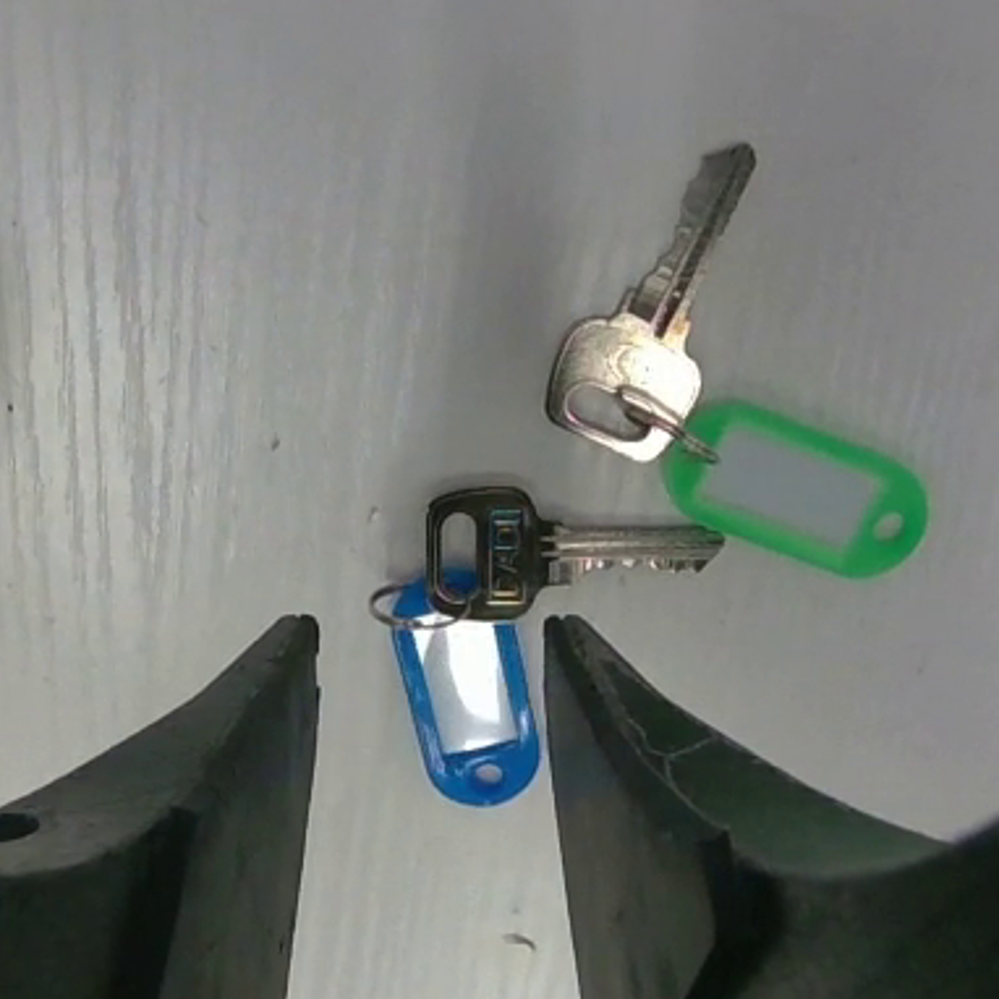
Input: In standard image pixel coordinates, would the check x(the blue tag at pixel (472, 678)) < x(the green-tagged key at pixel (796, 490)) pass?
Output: yes
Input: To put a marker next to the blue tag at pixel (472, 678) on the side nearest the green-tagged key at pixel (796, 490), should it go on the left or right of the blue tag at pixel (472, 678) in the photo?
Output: right
